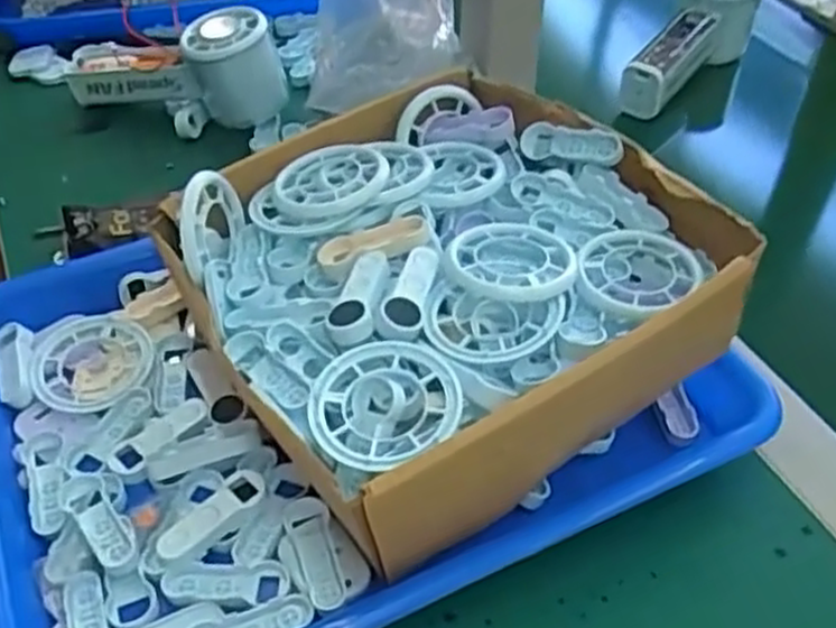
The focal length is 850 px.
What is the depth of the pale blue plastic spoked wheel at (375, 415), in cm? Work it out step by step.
Edge pixels: (306, 407), (463, 407)
Physical size ≈ 6.0 cm
Apparent size = 463 - 306 = 157 px
Depth = focal length · physical size / apparent size = 850 · 6.0 / 157 = 32.5 cm
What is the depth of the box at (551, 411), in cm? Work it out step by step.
Edge pixels: (344, 526), (752, 222)
Physical size ≈ 23.5 cm
Apparent size = √((752 - 344)² + (526 - 222)²) = 509 px
Depth = focal length · physical size / apparent size = 850 · 23.5 / 509 = 39.2 cm
